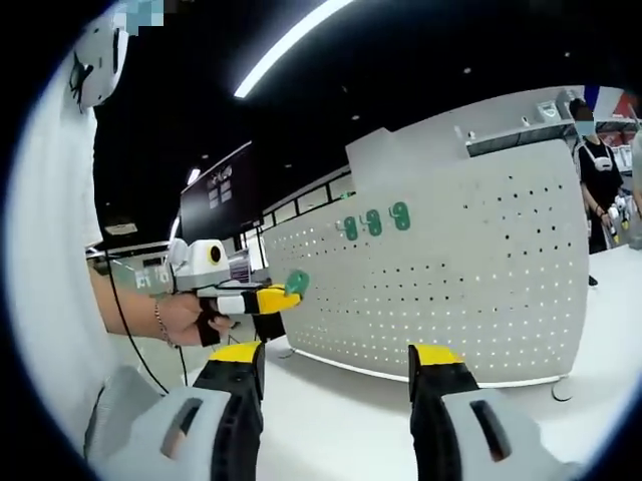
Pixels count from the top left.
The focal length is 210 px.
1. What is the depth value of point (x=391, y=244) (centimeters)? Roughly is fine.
about 34 centimeters
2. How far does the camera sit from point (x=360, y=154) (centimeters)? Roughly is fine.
about 296 centimeters
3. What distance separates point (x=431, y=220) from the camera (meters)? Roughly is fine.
about 0.29 meters
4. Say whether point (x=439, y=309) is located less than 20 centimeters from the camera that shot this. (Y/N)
N
